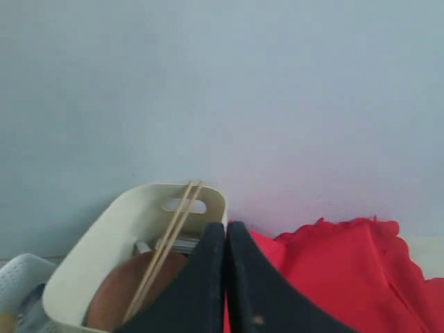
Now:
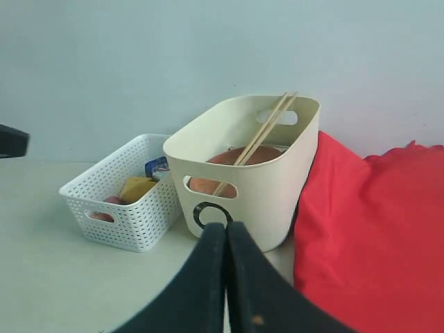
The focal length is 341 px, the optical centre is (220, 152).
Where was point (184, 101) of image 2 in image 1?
[77, 193]
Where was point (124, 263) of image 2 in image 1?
out of view
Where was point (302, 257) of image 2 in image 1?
out of view
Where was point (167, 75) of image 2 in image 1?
[52, 168]
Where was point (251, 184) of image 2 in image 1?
out of view
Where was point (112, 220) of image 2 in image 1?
out of view
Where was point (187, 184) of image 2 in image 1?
out of view
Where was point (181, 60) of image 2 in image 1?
[67, 152]
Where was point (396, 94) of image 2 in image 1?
[300, 178]
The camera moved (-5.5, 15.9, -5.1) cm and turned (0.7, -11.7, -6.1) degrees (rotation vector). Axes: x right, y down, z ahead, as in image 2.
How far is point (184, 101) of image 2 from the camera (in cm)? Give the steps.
Same point in image 1: (77, 193)
Lens distortion: small
Without the rotation = (77, 193) rotated by (-0.7, 11.7, 6.1) degrees = (150, 184)
Shift in y = 184 − 101 = 83 px
Pixels from centre = 184 − 152 = 32 px
Depth = (focal length × move down − pixels from centre × move ahead) / shift = (341 × 15.9 − 32 × (-5.1)) / 83 = (5421.9 − (-163.2)) / 83 = 5585.1 / 83 = 67.3 cm
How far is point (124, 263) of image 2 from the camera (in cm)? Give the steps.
Same point in image 1: out of view, so can't triangulate
Depth ≈ 48.4 cm
